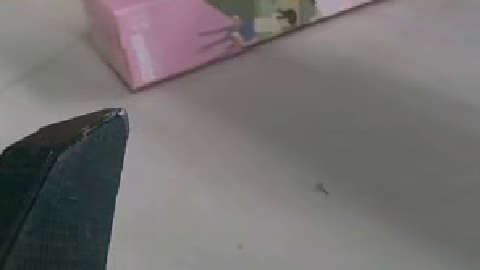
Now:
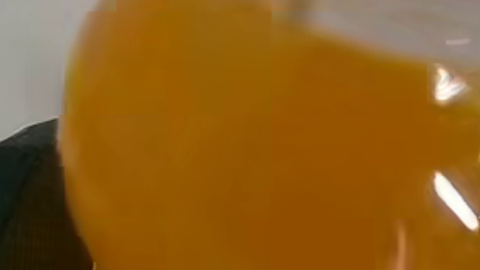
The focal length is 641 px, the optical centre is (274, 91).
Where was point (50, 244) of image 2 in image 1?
on the gripper
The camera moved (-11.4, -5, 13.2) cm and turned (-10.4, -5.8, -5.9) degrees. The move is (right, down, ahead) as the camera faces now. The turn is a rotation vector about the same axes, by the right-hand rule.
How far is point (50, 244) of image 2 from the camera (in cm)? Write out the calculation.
Same point in image 1: it moves with the camera, so can't triangulate
Estimated depth ≈ 7.2 cm
